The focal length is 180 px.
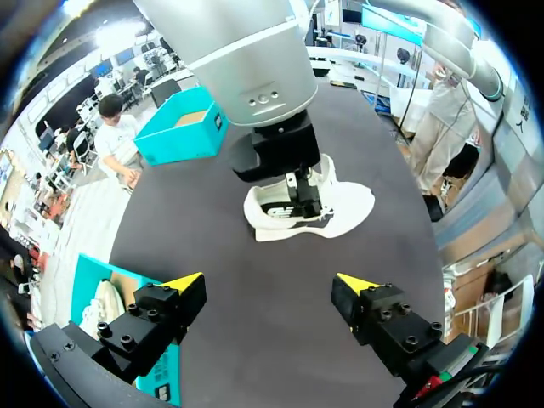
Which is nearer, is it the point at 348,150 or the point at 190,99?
the point at 348,150

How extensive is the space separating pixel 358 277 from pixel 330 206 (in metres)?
0.163

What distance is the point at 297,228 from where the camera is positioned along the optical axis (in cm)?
36.4

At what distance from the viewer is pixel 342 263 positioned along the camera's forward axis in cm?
34.6

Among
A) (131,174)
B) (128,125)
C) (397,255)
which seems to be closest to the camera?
(397,255)

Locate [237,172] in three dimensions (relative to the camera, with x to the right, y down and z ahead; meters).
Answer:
(-0.041, -0.044, 0.219)

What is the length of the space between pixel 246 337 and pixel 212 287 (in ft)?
0.417

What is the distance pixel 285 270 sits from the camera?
352mm

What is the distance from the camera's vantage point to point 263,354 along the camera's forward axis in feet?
0.862

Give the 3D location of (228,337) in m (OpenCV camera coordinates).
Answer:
(-0.085, 0.259, 0.286)

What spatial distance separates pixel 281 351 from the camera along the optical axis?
0.264m

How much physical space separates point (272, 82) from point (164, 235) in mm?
455

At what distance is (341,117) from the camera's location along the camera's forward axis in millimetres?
614

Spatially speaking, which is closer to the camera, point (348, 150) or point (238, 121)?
point (238, 121)

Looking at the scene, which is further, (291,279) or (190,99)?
(190,99)

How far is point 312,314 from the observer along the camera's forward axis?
0.299m

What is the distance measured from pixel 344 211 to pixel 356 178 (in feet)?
0.535

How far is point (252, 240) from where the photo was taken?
0.392 metres

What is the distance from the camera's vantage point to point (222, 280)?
351mm

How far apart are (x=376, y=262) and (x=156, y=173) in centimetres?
72.2

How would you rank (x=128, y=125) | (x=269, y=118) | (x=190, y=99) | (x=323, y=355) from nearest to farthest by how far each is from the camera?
1. (x=269, y=118)
2. (x=323, y=355)
3. (x=190, y=99)
4. (x=128, y=125)

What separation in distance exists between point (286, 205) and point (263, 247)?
10.4 cm

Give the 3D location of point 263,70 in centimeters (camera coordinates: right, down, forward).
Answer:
(-0.5, -9.1, 9.4)
